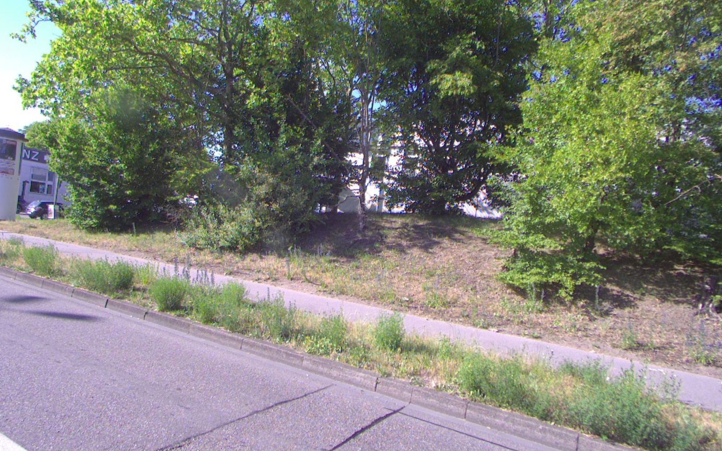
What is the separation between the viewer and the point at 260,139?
1509 centimetres

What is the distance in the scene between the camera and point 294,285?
11112 mm

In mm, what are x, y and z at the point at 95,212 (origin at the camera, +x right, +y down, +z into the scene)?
(-9583, -458, 16363)

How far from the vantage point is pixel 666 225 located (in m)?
9.50

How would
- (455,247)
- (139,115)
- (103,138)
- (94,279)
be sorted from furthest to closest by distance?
(139,115) → (103,138) → (455,247) → (94,279)

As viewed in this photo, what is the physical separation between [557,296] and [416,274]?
10.4 feet

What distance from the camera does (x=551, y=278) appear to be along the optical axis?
9948 mm

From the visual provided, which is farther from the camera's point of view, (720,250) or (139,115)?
(139,115)

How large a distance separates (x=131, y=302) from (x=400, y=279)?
6115 mm

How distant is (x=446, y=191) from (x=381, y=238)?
12.4 feet

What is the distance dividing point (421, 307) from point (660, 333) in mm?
4228

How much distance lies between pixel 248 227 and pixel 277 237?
117cm

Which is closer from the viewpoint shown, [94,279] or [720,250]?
[94,279]

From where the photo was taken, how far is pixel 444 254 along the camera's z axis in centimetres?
1255

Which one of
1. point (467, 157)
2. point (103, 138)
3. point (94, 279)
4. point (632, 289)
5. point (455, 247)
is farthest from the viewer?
point (103, 138)

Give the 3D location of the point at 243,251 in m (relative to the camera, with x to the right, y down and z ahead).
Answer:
(-3.51, 0.73, 13.69)

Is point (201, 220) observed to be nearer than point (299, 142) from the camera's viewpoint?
Yes

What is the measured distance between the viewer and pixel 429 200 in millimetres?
15341

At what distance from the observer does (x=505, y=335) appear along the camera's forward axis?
27.7 feet

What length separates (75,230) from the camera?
17259mm

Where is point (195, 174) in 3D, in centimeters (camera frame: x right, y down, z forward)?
(-509, -151, 1413)

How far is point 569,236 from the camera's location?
11090mm

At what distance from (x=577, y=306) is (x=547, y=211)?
2.33 meters
